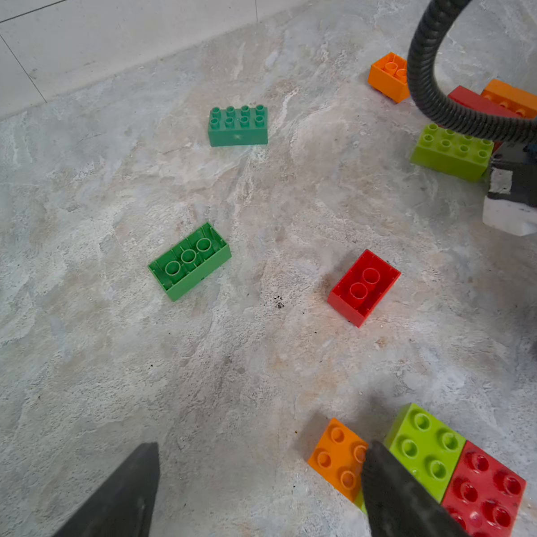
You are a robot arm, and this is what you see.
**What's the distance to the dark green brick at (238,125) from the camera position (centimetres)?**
Estimated at 31.3 cm.

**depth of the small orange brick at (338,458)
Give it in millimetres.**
It's about 183 mm away.

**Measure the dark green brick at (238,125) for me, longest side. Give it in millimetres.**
It comes to about 62 mm.

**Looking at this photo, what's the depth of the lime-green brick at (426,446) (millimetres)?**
166 mm, roughly.

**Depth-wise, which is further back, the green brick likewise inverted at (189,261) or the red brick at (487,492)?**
The green brick likewise inverted.

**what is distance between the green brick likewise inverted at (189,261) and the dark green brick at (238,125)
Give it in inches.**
Somewhere around 6.0 in.

